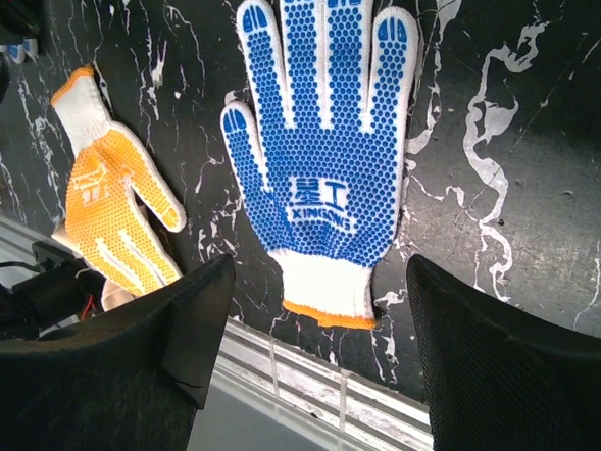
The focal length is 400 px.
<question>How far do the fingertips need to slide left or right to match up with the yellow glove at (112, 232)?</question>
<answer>7.8 inches left</answer>
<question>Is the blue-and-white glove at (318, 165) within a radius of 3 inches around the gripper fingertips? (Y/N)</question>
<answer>N</answer>
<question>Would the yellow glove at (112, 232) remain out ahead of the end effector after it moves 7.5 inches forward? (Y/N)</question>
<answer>N</answer>
